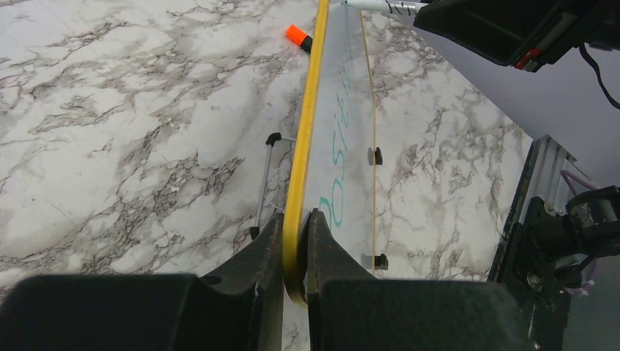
Euclidean distance to the large yellow-framed whiteboard at pixel column 332, row 173 from fingertips (m): 0.052
